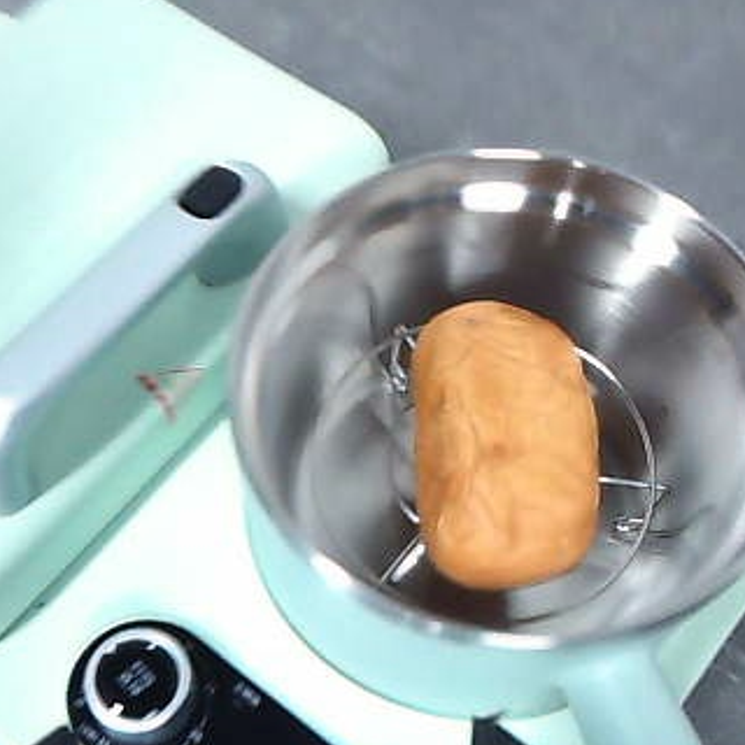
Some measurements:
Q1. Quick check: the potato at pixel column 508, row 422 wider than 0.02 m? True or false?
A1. true

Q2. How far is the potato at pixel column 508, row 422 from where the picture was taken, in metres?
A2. about 0.286 m

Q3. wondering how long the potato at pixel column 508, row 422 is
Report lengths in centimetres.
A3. about 8.5 cm

